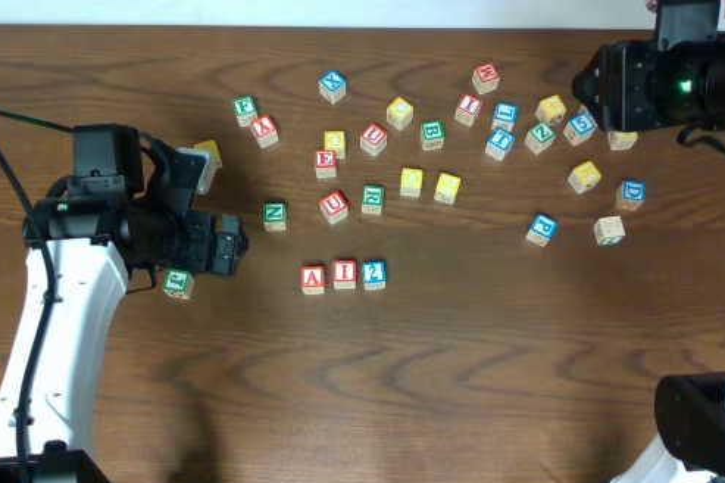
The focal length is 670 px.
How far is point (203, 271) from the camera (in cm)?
71.0
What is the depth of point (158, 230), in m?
0.66
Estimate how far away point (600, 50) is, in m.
0.52
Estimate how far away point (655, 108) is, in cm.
50.6
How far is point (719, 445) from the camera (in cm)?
44.0
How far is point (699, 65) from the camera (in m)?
0.46
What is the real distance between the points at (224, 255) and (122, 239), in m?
0.17
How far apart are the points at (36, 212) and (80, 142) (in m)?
0.09
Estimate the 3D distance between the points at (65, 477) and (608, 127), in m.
0.46
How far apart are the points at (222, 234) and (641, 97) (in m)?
0.43
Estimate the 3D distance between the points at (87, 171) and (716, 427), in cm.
53.7
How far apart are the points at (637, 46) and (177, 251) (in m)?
0.47
